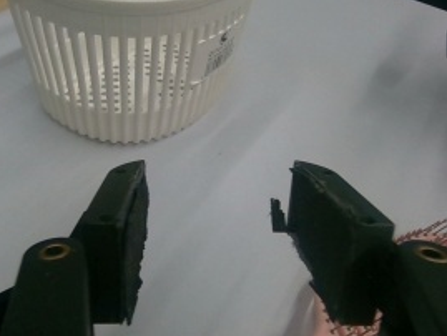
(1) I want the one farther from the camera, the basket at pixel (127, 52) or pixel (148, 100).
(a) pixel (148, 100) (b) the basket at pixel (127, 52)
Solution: (a) pixel (148, 100)
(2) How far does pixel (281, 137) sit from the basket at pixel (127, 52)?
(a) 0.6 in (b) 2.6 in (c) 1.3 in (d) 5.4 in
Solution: (d) 5.4 in
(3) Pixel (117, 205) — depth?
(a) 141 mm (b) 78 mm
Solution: (b) 78 mm
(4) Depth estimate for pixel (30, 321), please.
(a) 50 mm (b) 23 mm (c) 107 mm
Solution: (a) 50 mm
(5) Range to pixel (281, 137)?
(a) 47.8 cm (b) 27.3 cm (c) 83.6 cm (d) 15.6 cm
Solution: (b) 27.3 cm
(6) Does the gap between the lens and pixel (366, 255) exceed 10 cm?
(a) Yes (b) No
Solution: (b) No
